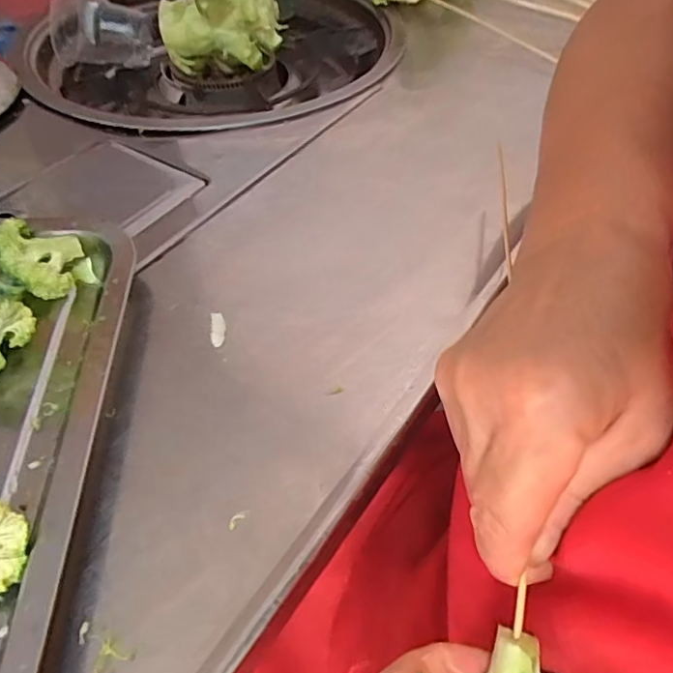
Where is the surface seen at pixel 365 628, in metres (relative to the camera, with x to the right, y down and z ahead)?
(0.017, 0.177, 0.339)

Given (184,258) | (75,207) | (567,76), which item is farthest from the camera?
(75,207)

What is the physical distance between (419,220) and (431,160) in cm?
6.7

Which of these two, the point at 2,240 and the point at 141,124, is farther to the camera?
the point at 141,124

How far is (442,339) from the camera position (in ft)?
0.95

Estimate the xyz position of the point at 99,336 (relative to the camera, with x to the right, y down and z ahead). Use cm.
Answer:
(-11.2, 0.0, 26.8)

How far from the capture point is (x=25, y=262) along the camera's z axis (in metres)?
0.29

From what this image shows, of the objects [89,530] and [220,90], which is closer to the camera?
[89,530]

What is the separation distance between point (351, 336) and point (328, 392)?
1.39 inches

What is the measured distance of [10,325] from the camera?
262 millimetres

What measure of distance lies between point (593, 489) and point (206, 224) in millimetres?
260

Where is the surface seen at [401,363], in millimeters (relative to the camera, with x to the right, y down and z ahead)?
(33, 13, 279)

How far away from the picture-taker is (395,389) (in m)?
0.27

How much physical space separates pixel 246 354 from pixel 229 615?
0.12 metres

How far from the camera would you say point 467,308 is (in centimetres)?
30.0

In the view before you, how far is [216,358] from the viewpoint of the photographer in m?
0.28

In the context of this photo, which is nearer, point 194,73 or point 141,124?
point 141,124

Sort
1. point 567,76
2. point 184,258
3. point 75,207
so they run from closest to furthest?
point 567,76
point 184,258
point 75,207

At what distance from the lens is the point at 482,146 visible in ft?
1.31

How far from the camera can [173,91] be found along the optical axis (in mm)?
516

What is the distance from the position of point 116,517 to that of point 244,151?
0.868 ft

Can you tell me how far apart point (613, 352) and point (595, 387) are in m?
0.01

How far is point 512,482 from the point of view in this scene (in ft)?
0.53
